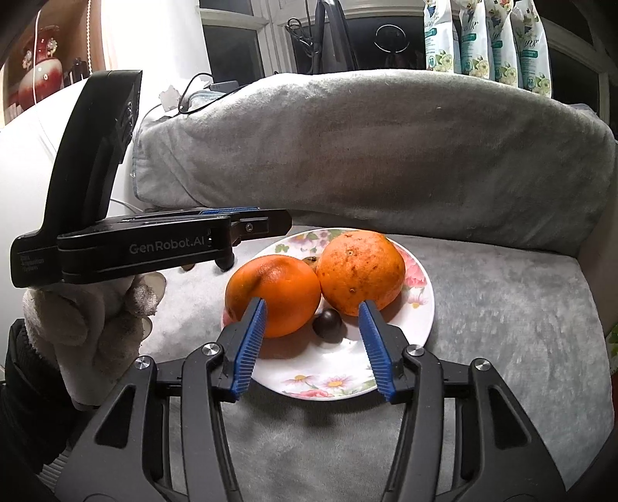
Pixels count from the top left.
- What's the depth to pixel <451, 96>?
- I'd say 168mm.
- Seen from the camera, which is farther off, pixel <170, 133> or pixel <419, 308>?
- The more distant is pixel <170, 133>.
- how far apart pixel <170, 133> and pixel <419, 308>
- About 457mm.
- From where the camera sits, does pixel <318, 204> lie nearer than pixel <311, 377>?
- No
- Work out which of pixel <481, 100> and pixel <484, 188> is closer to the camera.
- Going with pixel <481, 100>.
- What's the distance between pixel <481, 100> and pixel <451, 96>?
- Looks like 33mm.
